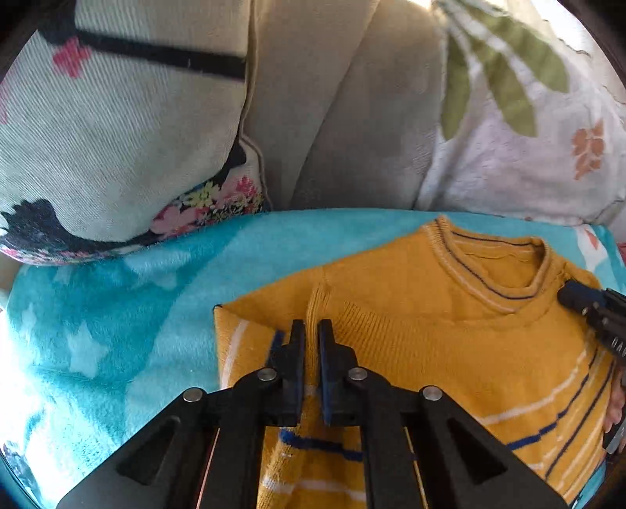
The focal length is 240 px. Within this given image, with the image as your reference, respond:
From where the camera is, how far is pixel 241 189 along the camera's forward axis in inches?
6.53

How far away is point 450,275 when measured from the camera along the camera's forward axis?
0.150 metres

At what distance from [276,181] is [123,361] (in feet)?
0.664

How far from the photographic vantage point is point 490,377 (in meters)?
0.104

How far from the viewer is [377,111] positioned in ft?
0.536

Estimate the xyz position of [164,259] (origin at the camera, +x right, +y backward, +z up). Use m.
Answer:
(-0.119, -0.168, 0.003)

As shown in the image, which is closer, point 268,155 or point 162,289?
point 162,289

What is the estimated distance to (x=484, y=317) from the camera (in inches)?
5.30

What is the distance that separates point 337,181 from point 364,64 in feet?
0.421

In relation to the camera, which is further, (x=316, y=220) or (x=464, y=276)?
(x=316, y=220)

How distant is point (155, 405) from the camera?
4.56 inches

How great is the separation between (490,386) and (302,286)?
0.447 feet

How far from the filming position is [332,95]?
0.146 meters

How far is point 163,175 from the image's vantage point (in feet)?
0.333

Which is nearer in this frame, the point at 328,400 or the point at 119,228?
the point at 328,400

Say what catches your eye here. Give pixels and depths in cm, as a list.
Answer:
- beige cushion [352, 117]: 17.3 cm
- turquoise blanket [117, 313]: 14.8 cm
- small mustard-yellow knit sweater [411, 336]: 12.3 cm

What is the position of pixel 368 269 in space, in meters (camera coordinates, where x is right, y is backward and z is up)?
(0.036, -0.151, -0.004)

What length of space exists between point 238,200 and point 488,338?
20.6 cm
